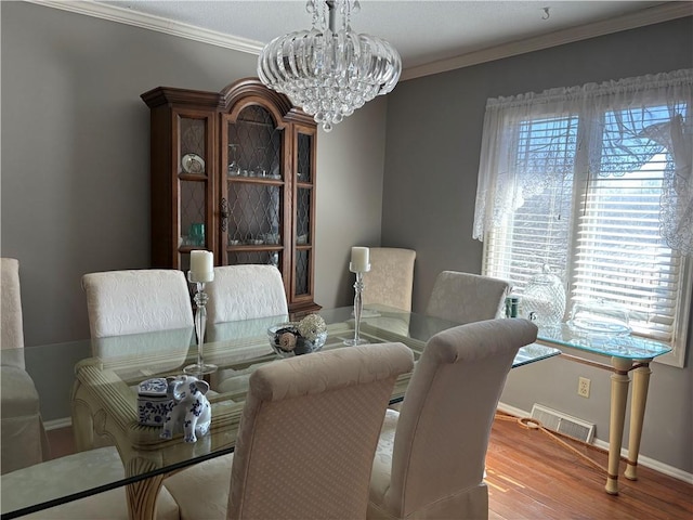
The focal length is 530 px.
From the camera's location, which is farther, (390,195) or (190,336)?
(390,195)

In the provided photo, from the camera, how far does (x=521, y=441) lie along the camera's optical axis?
3078 millimetres

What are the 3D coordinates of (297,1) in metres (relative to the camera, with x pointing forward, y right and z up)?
(2.75, -0.25, 1.34)

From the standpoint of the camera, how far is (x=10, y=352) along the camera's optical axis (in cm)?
204

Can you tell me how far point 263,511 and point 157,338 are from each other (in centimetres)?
121

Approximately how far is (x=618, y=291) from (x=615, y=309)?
0.48 feet

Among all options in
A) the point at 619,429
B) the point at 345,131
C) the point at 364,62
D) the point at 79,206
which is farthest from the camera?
the point at 345,131

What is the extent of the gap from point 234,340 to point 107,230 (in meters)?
1.31

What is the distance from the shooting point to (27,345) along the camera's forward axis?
9.46ft

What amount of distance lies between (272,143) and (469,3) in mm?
1389

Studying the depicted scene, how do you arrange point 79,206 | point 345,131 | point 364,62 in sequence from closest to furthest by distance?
point 364,62, point 79,206, point 345,131

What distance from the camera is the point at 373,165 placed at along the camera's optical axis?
4.25 metres

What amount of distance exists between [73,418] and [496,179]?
107 inches

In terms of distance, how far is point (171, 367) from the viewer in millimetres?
1911

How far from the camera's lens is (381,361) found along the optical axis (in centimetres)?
131

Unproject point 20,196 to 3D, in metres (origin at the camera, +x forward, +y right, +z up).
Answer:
(2.79, -1.72, 0.33)

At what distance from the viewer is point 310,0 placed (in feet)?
7.43

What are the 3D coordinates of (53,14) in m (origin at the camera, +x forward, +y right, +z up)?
(2.80, -1.54, 1.29)

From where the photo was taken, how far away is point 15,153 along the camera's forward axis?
9.07ft

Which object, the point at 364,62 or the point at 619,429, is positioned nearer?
the point at 364,62

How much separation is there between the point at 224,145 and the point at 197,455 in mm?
2121

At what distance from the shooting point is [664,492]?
2590 mm
